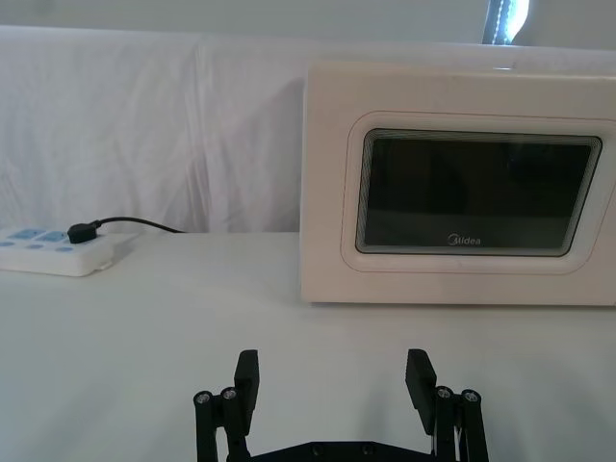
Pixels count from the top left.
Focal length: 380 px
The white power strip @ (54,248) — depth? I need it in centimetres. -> It's roughly 47.2 cm from the lens.
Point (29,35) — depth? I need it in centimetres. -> It's roughly 55.2 cm from the lens.
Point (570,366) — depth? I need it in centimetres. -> It's roughly 34.6 cm from the lens.
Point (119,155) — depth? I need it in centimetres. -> It's roughly 61.9 cm from the lens.
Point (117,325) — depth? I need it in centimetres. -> It's roughly 38.4 cm from the lens.
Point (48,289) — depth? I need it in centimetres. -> It's roughly 44.0 cm from the lens.
